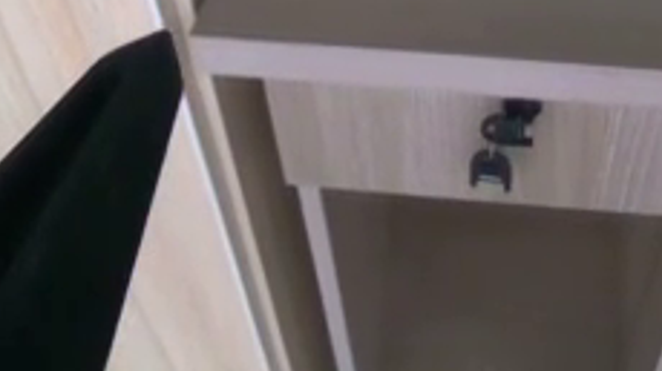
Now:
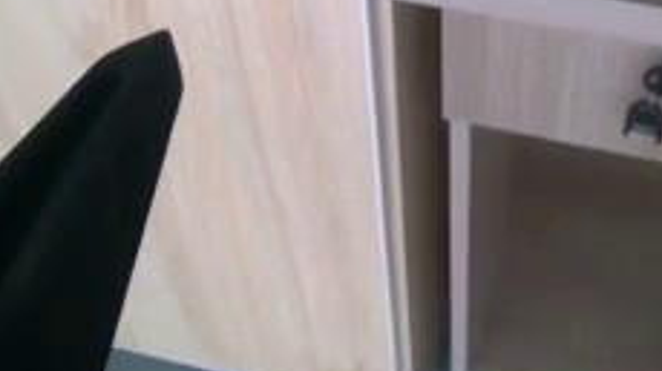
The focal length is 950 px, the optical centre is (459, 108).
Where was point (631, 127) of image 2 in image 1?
[477, 177]
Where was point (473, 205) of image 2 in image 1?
[341, 261]
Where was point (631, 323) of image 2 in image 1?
[529, 346]
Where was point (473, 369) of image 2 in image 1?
out of view
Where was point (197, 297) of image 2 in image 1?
out of view
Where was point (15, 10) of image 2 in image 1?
out of view
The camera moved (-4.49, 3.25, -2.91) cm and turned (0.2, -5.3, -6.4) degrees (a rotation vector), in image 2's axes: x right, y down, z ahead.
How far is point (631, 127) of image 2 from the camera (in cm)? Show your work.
Match in image 1: (477, 177)
Lens distortion: small
Corrected for the turn = (477, 177) rotated by (-0.2, 5.3, 6.4) degrees = (557, 187)
Parallax in x = 557 − 631 = -74 px
Pixels from centre = 557 − 459 = 98 px
Depth = (focal length × move right − pixels from centre × move ahead) / parallax = (950 × (-4.49) − 98 × (-2.91)) / (-74) = (-4265.5 − (-285.18)) / (-74) = -3980.32 / (-74) = 53.8 cm
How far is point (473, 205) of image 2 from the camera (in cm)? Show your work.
Match in image 1: (341, 261)
Lens distortion: small
Corrected for the turn = (341, 261) rotated by (-0.2, 5.3, 6.4) degrees = (413, 254)
Parallax in x = 413 − 473 = -60 px
Pixels from centre = 413 − 459 = -46 px
Depth = (focal length × move right − pixels from centre × move ahead) / parallax = (950 × (-4.49) − (-46) × (-2.91)) / (-60) = (-4265.5 − 133.86) / (-60) = -4399.36 / (-60) = 73.3 cm
